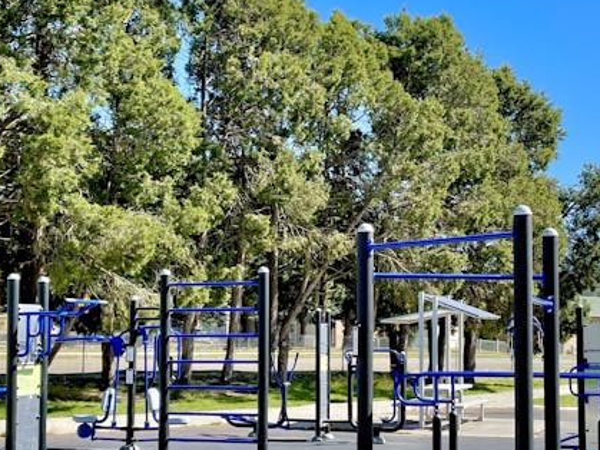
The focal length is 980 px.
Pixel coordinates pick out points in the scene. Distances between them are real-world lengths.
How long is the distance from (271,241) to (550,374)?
932 inches

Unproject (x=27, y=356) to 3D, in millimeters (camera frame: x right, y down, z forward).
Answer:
(-2513, 1213, 9070)

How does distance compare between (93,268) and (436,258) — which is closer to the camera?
(93,268)

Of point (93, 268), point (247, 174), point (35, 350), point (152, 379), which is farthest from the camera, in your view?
point (247, 174)

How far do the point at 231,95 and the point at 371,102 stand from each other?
5.79 metres

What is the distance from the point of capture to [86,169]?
24.4m

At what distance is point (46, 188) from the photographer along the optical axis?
75.0 ft

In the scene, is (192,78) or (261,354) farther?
(192,78)

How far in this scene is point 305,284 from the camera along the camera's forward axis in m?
33.8

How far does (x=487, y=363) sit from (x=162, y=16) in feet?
118

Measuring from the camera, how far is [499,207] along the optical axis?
37398mm

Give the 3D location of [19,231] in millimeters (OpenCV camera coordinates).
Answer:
(-7747, 195, 27376)

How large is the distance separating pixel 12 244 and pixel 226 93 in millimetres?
8296

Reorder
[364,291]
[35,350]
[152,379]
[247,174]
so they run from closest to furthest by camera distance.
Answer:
[364,291]
[35,350]
[152,379]
[247,174]

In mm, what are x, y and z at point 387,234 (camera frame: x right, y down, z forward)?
(3006, 325, 33602)

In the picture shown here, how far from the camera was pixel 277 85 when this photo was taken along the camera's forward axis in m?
30.7

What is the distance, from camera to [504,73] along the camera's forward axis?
153ft

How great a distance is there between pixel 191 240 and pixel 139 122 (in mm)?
4165

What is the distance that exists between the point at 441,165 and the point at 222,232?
8835 millimetres

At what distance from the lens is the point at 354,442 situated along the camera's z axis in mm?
17814

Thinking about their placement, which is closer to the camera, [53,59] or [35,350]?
[35,350]

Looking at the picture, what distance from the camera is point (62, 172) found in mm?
22912

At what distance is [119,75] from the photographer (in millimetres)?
26278
